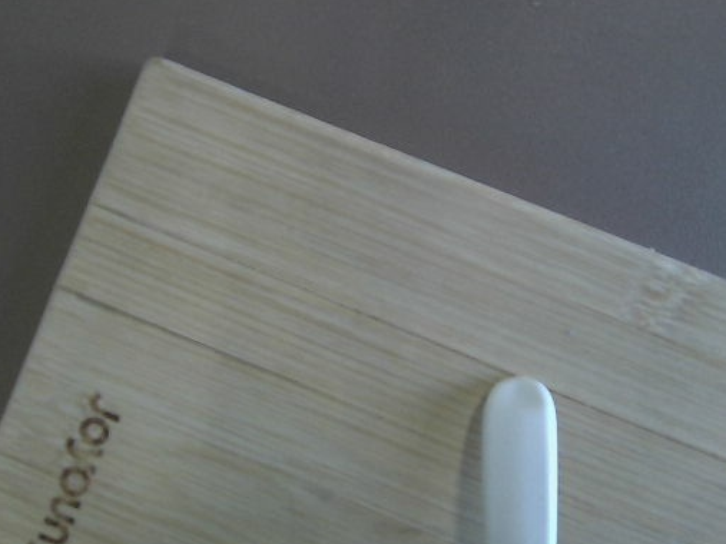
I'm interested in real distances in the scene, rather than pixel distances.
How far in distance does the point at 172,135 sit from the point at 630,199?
0.122 metres

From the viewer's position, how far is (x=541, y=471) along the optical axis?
156 millimetres

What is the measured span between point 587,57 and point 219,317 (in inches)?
4.73

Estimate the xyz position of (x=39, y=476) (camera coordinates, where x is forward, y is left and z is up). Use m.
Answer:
(0.174, 0.081, -0.051)

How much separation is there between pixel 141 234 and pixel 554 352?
0.108 meters

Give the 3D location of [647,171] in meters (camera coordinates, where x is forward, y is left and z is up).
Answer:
(0.176, -0.078, 0.028)

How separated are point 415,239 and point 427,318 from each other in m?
0.020

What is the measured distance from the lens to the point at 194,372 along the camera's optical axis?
17.0 cm

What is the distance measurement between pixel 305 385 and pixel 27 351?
0.269ft

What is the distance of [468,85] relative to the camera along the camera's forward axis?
0.586ft

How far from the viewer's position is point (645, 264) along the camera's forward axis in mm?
161

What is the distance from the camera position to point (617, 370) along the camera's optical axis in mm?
162

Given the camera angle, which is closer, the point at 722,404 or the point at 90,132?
the point at 722,404

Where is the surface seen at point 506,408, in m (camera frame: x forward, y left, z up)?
(0.158, -0.034, -0.033)

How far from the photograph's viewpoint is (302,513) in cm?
16.9

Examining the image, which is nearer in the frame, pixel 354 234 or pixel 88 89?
pixel 354 234

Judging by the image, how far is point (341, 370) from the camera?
0.549ft

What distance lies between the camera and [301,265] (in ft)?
0.549

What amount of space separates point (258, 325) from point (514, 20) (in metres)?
0.107

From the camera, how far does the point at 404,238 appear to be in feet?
0.542
